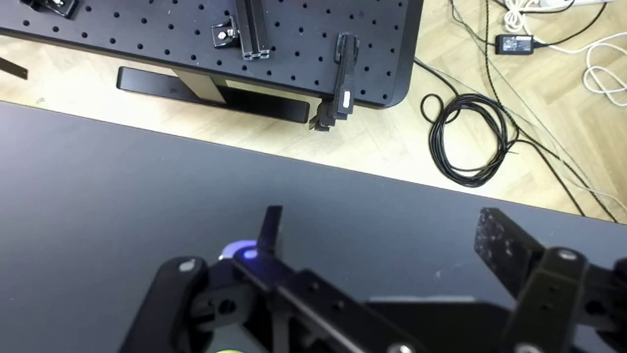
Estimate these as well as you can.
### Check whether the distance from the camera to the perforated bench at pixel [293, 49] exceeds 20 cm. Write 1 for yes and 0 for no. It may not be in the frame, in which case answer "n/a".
1

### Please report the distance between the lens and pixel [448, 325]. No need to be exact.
Around 9 cm.

